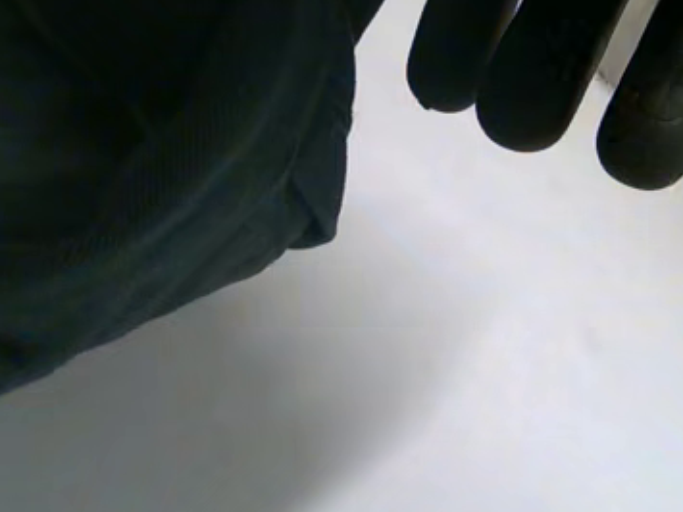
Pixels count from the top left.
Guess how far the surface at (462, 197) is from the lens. ~0.375 m
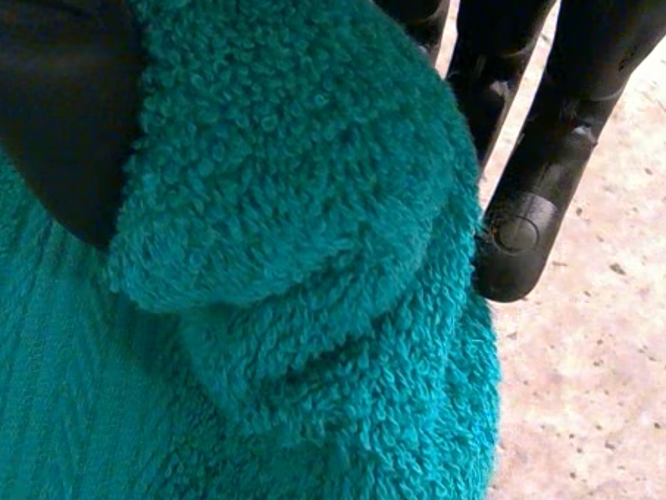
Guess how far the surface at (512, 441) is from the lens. ~0.416 m
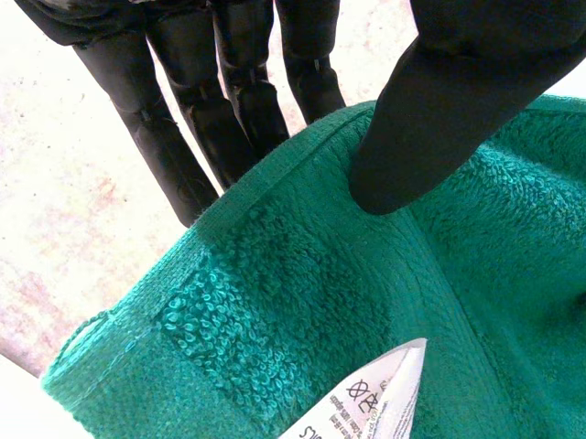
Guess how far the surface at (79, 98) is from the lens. ~0.606 m
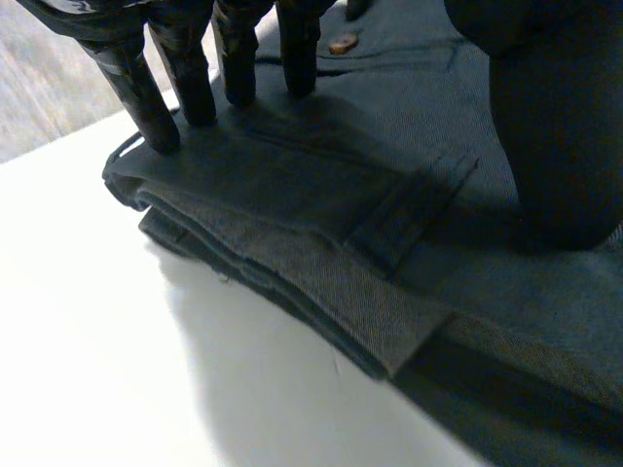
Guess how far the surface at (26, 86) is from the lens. ~0.489 m
